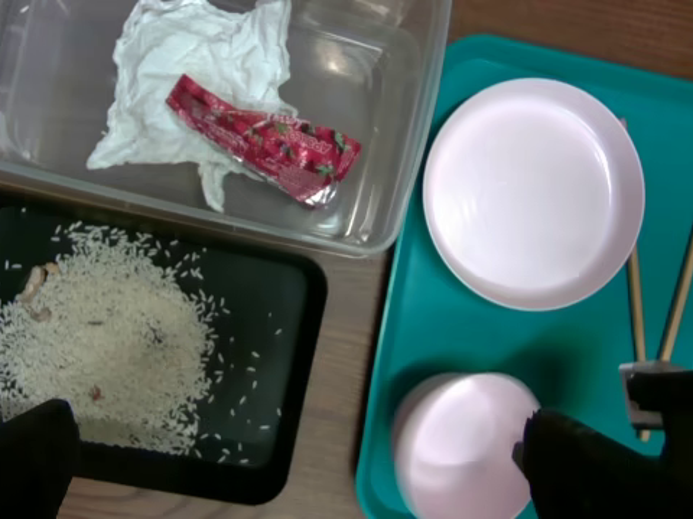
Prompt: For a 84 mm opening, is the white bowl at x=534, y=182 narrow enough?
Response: no

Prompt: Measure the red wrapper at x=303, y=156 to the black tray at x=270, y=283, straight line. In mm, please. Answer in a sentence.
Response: The black tray at x=270, y=283 lies at a distance from the red wrapper at x=303, y=156 of about 104 mm.

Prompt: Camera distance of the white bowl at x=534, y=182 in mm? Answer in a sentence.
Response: The scene depth at the white bowl at x=534, y=182 is 391 mm.

